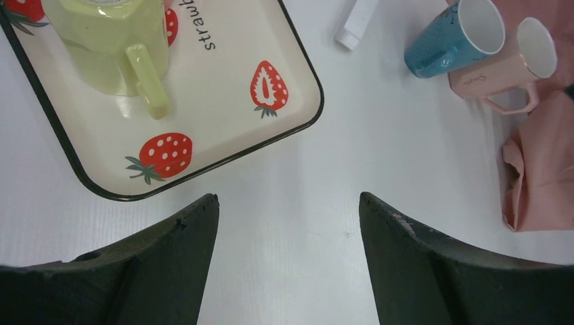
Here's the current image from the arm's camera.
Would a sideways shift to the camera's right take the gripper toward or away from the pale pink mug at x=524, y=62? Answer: toward
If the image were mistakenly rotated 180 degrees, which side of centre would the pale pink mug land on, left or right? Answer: left
